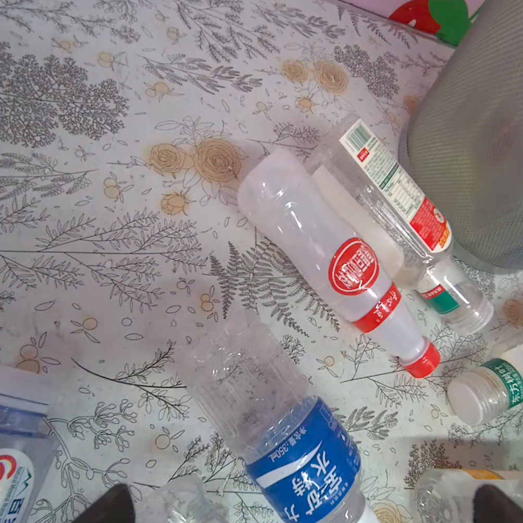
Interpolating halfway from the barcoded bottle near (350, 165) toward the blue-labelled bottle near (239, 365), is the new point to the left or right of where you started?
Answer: Left
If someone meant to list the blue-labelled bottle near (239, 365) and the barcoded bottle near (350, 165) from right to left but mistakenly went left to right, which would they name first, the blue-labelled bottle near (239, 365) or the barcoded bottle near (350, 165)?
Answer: The blue-labelled bottle
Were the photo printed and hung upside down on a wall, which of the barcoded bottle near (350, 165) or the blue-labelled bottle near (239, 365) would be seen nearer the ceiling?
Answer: The blue-labelled bottle
